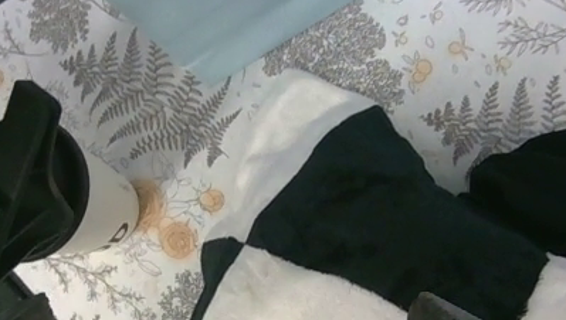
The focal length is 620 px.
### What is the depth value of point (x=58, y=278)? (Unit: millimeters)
About 468 mm from the camera.

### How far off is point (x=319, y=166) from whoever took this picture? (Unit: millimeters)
Maybe 358 mm.

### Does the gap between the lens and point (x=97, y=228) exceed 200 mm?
yep

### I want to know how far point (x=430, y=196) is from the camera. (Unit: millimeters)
339 mm.

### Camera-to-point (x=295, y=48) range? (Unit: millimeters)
I'd estimate 464 mm.

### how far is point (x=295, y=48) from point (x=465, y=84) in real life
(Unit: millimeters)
It comes to 122 mm.

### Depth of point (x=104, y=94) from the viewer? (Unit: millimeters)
It's roughly 486 mm from the lens.

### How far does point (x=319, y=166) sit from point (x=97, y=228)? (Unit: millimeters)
157 mm

